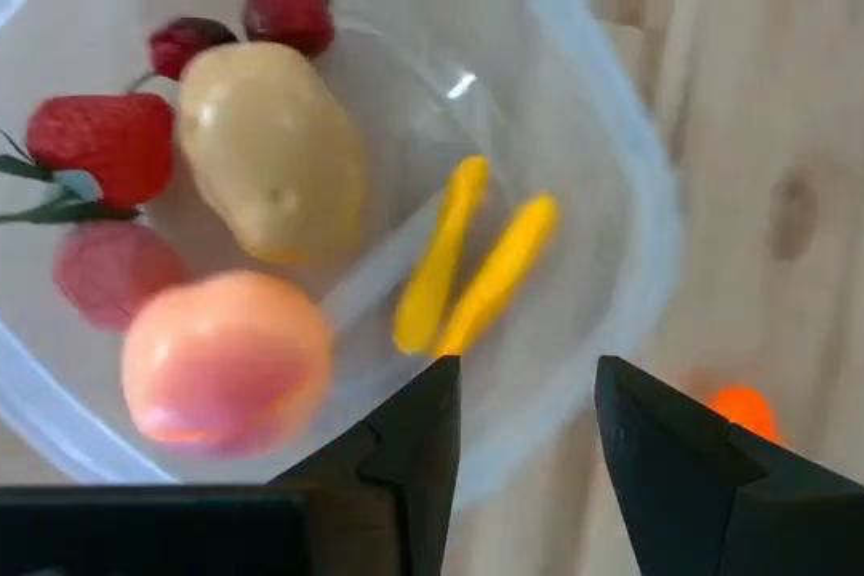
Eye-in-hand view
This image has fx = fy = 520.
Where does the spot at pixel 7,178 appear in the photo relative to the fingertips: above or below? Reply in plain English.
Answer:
In the photo, the spot at pixel 7,178 is above the fingertips.
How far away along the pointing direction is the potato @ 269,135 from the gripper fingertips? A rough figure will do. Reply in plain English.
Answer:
3 centimetres or so.
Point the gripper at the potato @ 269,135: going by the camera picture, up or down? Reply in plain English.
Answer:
Looks like up.
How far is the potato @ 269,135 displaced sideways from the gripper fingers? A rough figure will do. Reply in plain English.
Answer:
Approximately 6 centimetres left.
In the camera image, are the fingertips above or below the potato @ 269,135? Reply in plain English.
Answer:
In the camera image, the fingertips are below the potato @ 269,135.
